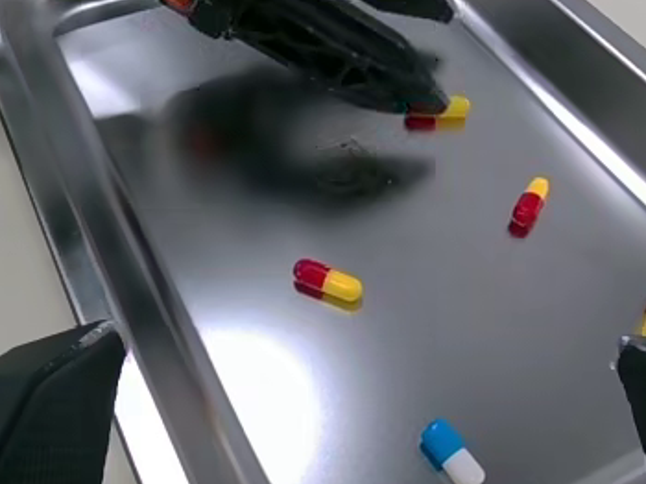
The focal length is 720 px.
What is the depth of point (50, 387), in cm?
7.5
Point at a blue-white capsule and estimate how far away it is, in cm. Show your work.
Location: (442, 444)
Edge pixels: (425, 429), (480, 483)
Apparent span = sqrt((480 - 425)^2 + (483 - 429)^2) = 77 px
True span ≈ 1.9 cm
Distance from the camera = focal length * true span / apparent span = 720 * 1.9 / 77 = 17.8 cm
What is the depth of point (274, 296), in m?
0.217
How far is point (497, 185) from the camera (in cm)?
24.6
